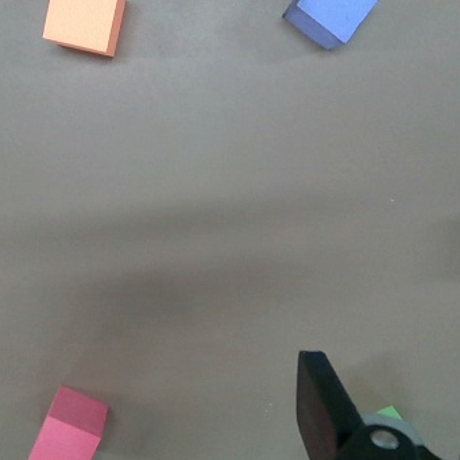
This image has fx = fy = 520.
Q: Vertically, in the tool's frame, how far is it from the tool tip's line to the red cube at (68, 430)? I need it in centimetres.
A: 23.2 cm down
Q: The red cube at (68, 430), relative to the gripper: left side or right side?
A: left
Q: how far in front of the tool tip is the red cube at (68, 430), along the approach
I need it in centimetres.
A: about 33.2 cm
